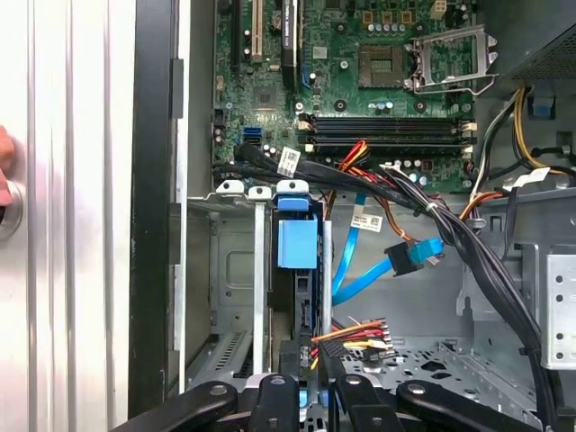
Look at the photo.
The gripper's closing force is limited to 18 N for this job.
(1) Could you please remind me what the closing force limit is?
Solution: 18 N
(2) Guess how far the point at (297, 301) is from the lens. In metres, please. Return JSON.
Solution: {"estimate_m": 0.198}
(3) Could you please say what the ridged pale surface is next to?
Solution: It is next to the open computer case, on its left.
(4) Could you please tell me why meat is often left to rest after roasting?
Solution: Resting helps the meat keep more of its juices when it is cut.
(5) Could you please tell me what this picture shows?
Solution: It shows the inside of an open desktop computer case, seen from above, with a black gripper at the bottom edge.
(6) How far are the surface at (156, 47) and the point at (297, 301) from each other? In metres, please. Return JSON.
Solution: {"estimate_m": 0.153}
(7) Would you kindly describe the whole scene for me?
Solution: An open metal computer case holds a green circuit board at the top, with bundles of black and coloured cables running down the right side. Blue plastic parts and flat blue cables sit near the middle, and a black gripper reaches in from the bottom. On the left is a pale ridged surface, with part of a hand at the edge.
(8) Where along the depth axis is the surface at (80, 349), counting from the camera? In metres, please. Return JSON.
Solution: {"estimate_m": 0.355}
